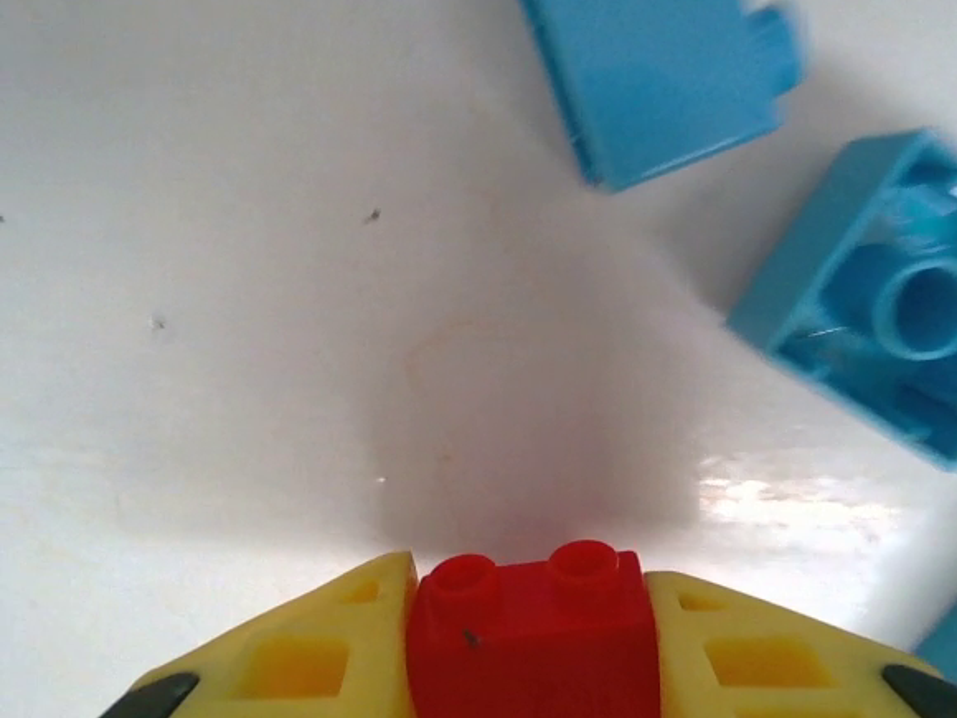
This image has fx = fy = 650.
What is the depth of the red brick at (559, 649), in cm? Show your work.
Physical size ≈ 2.7 cm
Edges: (406, 649), (657, 649)
Size in the image = 657 - 406 = 251 px
Depth = focal length · physical size / size in the image = 650 · 2.7 / 251 = 7.0 cm
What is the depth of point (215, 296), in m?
0.102
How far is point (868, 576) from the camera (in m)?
0.113
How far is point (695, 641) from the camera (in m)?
0.070
